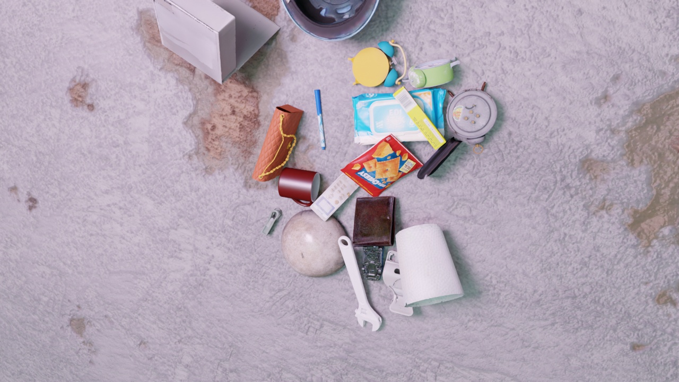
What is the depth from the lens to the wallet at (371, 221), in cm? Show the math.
Edges: (373, 196), (373, 246)
Physical size across the line of sight ≈ 11.5 cm
Apparent size = 246 - 196 = 50 px
Focal length ≈ 490 px
Depth = focal length · physical size / apparent size = 490 · 11.5 / 50 = 112.7 cm
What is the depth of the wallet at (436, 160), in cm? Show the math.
Edges: (455, 139), (419, 178)
Physical size across the line of sight ≈ 11.8 cm
Apparent size = √((455 - 419)² + (178 - 139)²) = 53 px
Depth = focal length · physical size / apparent size = 490 · 11.8 / 53 = 109.1 cm
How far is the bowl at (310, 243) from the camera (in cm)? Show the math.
Edges: (310, 209), (310, 276)
Physical size across the line of sight ≈ 16.4 cm
Apparent size = 276 - 209 = 67 px
Depth = focal length · physical size / apparent size = 490 · 16.4 / 67 = 119.9 cm
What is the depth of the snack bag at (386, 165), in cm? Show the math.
Edges: (357, 184), (407, 148)
Physical size across the line of sight ≈ 14.0 cm
Apparent size = √((407 - 357)² + (184 - 148)²) = 62 px
Depth = focal length · physical size / apparent size = 490 · 14.0 / 62 = 110.6 cm
